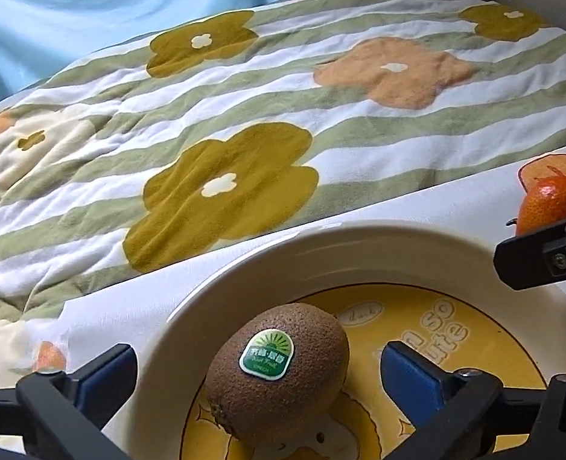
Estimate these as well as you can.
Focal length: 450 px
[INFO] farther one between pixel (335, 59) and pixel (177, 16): Pixel (177, 16)
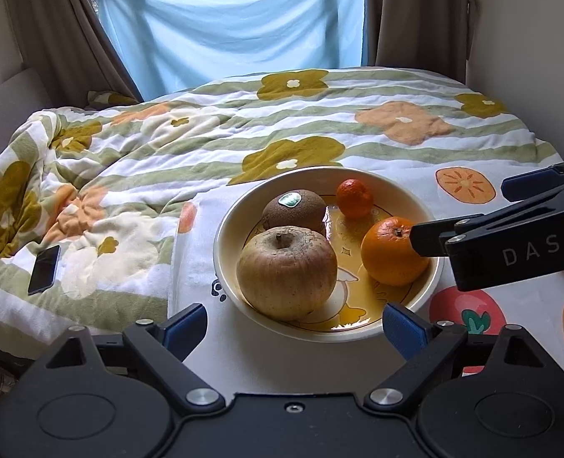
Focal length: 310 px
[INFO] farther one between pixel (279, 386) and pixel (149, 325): Pixel (279, 386)
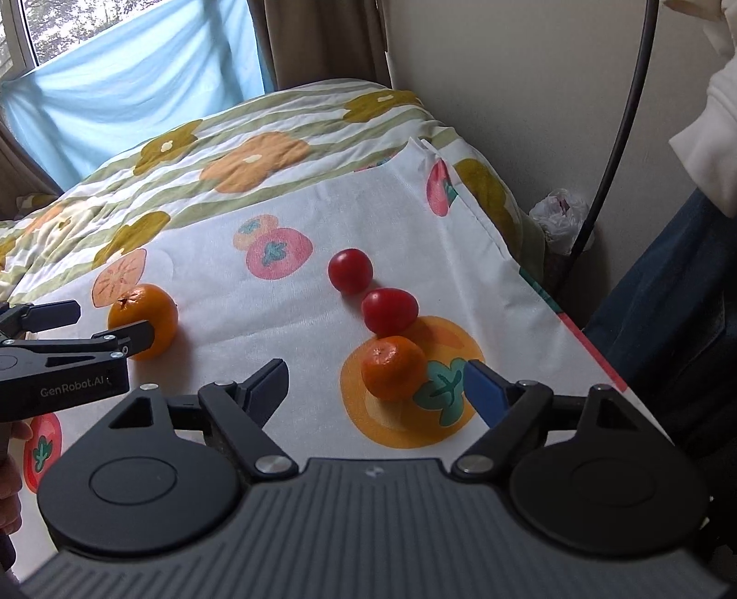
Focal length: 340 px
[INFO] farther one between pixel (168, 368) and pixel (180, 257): Pixel (180, 257)
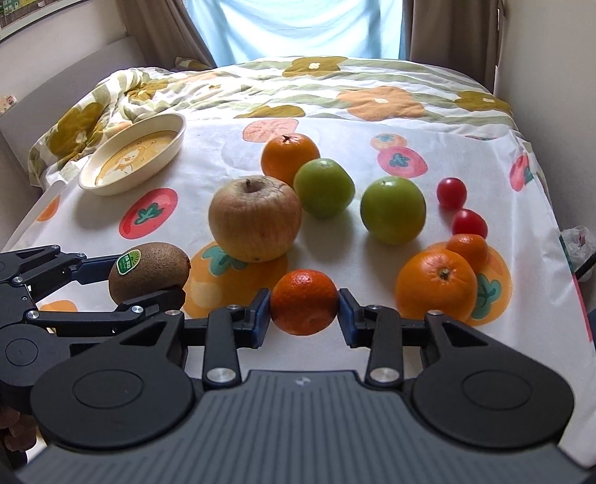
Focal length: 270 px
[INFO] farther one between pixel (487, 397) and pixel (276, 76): Pixel (276, 76)
